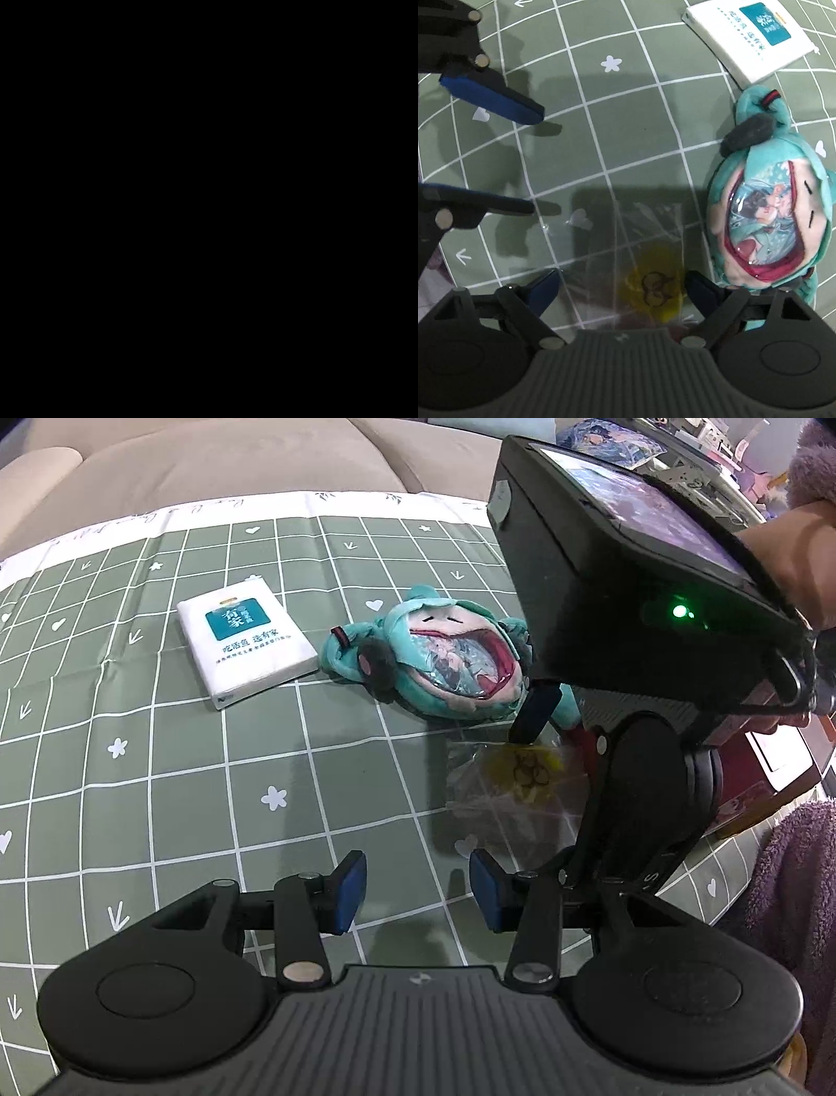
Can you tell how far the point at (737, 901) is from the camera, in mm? 234 millimeters
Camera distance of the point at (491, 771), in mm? 231 millimeters
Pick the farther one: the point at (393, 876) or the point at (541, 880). the point at (393, 876)
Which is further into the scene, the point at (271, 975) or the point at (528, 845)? the point at (528, 845)
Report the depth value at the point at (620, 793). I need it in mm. 124 millimeters
